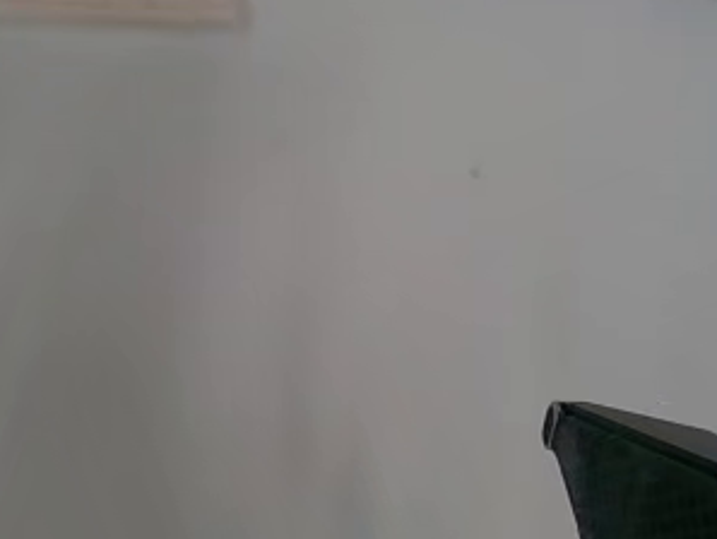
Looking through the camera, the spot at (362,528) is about 0.207 metres away.
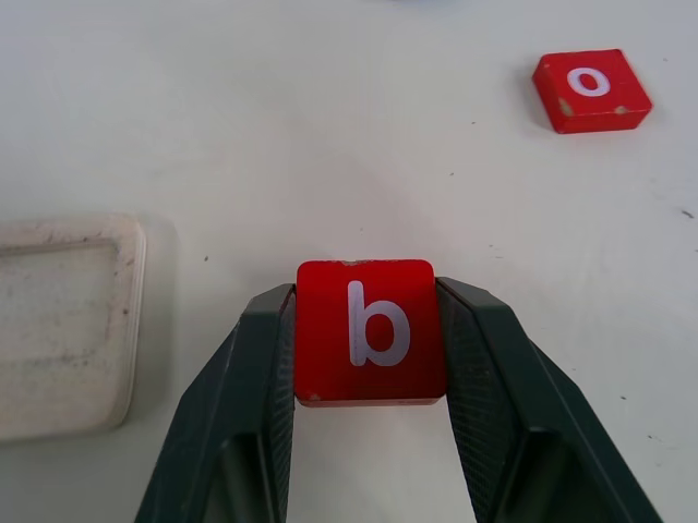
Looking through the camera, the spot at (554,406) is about 0.061 metres away.
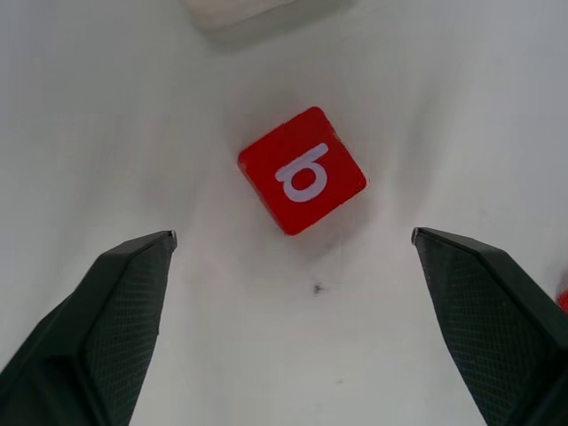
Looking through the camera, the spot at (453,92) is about 0.130 metres away.
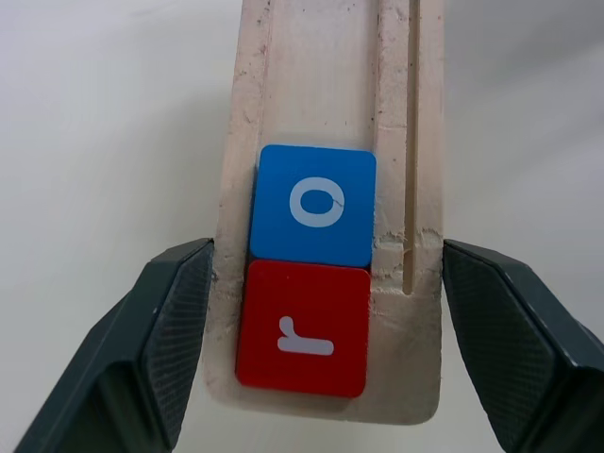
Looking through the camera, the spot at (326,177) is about 0.100 metres away.
